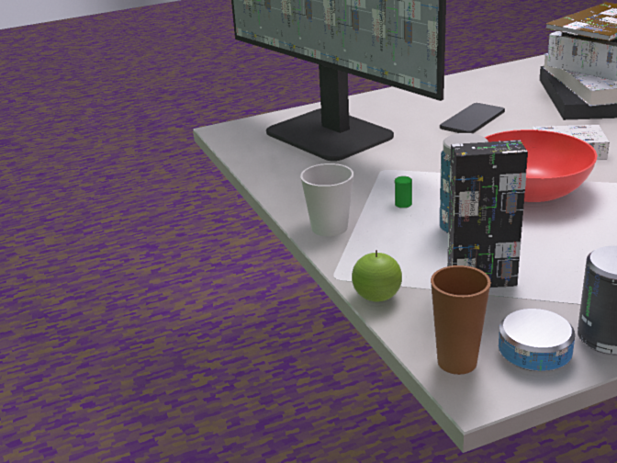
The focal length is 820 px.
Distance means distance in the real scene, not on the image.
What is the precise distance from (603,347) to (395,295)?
271 mm

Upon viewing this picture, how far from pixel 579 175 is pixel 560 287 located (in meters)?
0.23

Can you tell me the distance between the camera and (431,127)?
5.310ft

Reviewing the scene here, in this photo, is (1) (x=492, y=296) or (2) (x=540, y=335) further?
(1) (x=492, y=296)

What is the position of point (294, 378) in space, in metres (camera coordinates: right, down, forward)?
(-0.034, 0.348, 1.940)

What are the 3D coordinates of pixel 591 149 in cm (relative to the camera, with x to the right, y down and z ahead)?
(45.2, -13.1, 132.0)

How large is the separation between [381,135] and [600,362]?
724 mm

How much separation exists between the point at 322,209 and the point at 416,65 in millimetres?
314

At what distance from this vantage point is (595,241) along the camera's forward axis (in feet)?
3.94

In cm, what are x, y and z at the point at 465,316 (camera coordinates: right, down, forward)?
(17.3, 9.3, 90.6)

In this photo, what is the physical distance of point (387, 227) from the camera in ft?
4.17

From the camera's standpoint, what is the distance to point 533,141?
1.40 meters

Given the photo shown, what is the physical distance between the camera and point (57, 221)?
2722mm

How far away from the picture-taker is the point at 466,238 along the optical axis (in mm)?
1070

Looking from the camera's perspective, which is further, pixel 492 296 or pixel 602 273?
pixel 492 296

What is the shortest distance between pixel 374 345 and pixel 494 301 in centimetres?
17.2

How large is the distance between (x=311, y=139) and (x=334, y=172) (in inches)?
12.47

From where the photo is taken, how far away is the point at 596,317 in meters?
0.96

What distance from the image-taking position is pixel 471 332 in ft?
3.02

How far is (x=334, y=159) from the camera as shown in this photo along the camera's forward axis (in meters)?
1.50
